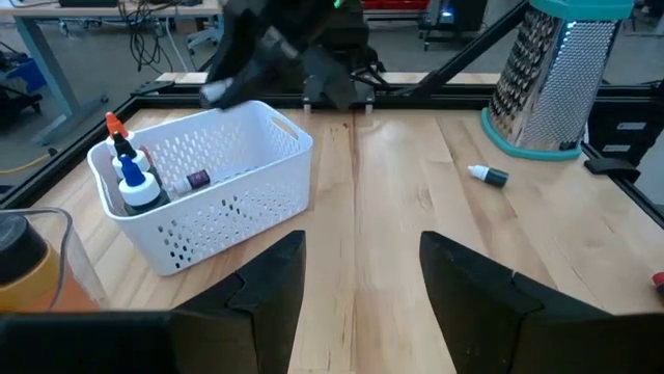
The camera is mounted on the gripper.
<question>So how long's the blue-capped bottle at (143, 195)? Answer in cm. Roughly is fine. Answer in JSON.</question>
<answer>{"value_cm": 4}</answer>
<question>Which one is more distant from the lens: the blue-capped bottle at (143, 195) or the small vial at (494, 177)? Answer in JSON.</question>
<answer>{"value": "small vial"}</answer>
